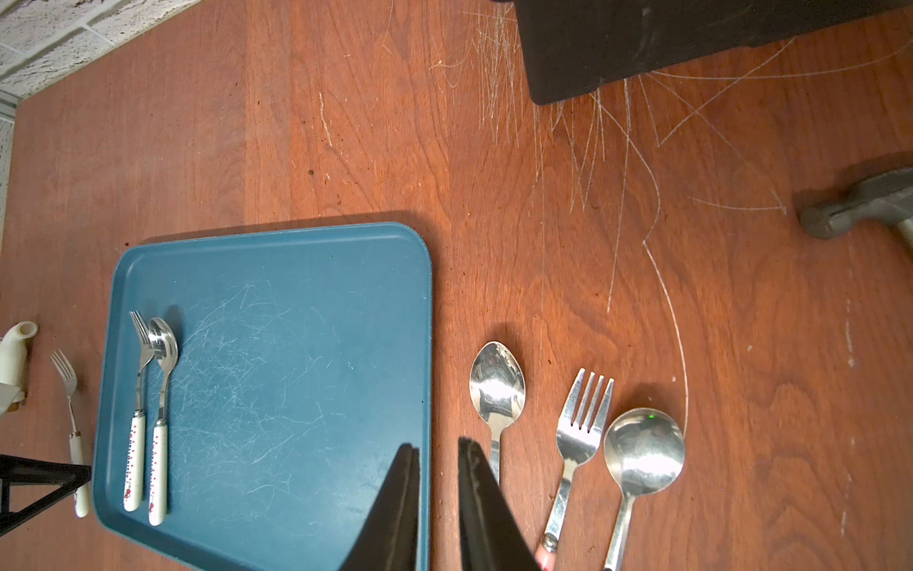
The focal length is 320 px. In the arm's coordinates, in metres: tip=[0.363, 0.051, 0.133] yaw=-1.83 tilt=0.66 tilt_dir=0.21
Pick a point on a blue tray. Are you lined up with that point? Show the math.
Blue tray: pixel (296, 314)
Spot straight below the gripper: (446, 464)
Error right in the image: about -0.174 m
Error up in the image: about 0.044 m
Image right, in the arm's axes = (cos(yaw), sin(yaw)) = (cos(-1.83), sin(-1.83)) = (-0.256, -0.967)
Image up, in the arm's axes = (-sin(yaw), cos(yaw)) = (0.967, -0.256)
Move = error right * image right + error up * image up = -0.174 * (-0.256, -0.967) + 0.044 * (0.967, -0.256) = (0.087, 0.157) m
Target = tip + move = (0.363, 0.051) + (0.087, 0.157) = (0.450, 0.208) m
Length of the move = sqrt(0.087^2 + 0.157^2) = 0.179 m
Lined up (within 0.02 m)? 0.179 >= 0.02, so no
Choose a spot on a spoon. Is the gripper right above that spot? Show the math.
Spoon: pixel (645, 441)
Spot straight below the gripper: (446, 464)
Error right in the image: about 0.074 m
Error up in the image: about -0.017 m (measured in the arm's xy plane; from this camera angle, the point appears above the landing spot)
Image right, in the arm's axes = (cos(yaw), sin(yaw)) = (cos(-1.83), sin(-1.83)) = (-0.256, -0.967)
Image up, in the arm's axes = (-sin(yaw), cos(yaw)) = (0.967, -0.256)
Move = error right * image right + error up * image up = 0.074 * (-0.256, -0.967) + (-0.017) * (0.967, -0.256) = (-0.035, -0.067) m
Target = tip + move = (0.363, 0.051) + (-0.035, -0.067) = (0.328, -0.016) m
Length of the move = sqrt((-0.035)^2 + (-0.067)^2) = 0.076 m
Lined up (within 0.02 m)? 0.076 >= 0.02, so no
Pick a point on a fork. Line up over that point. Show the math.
Fork: pixel (578, 437)
Spot straight below the gripper: (446, 464)
Error right in the image: about 0.042 m
Error up in the image: about -0.022 m (measured in the arm's xy plane; from this camera angle, the point appears above the landing spot)
Image right, in the arm's axes = (cos(yaw), sin(yaw)) = (cos(-1.83), sin(-1.83)) = (-0.256, -0.967)
Image up, in the arm's axes = (-sin(yaw), cos(yaw)) = (0.967, -0.256)
Move = error right * image right + error up * image up = 0.042 * (-0.256, -0.967) + (-0.022) * (0.967, -0.256) = (-0.032, -0.035) m
Target = tip + move = (0.363, 0.051) + (-0.032, -0.035) = (0.331, 0.016) m
Length of the move = sqrt((-0.032)^2 + (-0.035)^2) = 0.047 m
Already lined up (within 0.02 m)? 0.047 >= 0.02, so no
